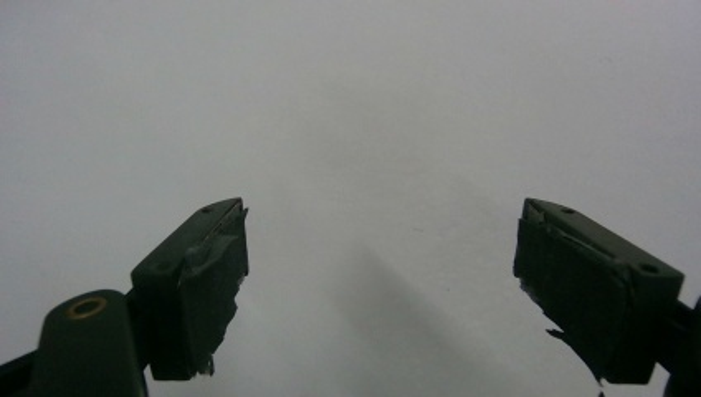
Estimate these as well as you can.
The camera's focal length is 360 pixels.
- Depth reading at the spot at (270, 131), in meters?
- 0.179m.
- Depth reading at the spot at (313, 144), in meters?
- 0.177m.
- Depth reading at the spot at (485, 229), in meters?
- 0.161m.
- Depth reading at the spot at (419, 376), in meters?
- 0.133m.
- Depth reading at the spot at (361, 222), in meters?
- 0.160m.
